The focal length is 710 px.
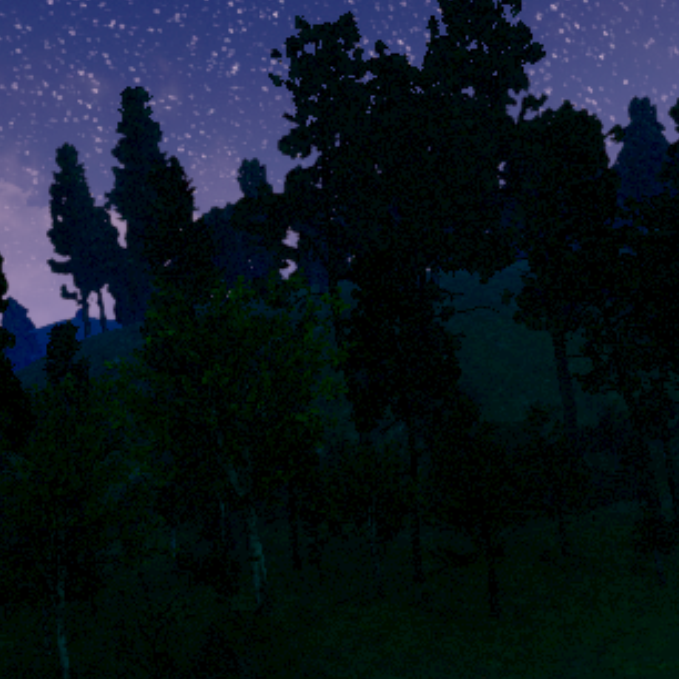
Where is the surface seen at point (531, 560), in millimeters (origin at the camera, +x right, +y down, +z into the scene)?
(14450, 16229, 55923)

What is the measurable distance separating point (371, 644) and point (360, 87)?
184 feet

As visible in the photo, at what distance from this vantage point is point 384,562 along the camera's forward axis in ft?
196

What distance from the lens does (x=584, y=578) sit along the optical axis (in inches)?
2084

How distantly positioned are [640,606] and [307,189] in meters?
50.2

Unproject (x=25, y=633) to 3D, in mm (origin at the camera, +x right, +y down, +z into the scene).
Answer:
(-23196, 21262, 54643)

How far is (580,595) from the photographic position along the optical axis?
5020 cm

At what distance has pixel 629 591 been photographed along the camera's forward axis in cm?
5088

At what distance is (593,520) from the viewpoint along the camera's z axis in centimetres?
6453

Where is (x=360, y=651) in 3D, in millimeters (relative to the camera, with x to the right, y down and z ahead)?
(1225, 18238, 44644)

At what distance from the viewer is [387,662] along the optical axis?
144ft

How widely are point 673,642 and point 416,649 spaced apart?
1477 cm

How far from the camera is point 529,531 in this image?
63.5 metres

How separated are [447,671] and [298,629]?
9.60m

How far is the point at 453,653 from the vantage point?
44516 mm

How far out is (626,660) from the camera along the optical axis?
41.5 metres

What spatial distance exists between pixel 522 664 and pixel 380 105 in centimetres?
5613
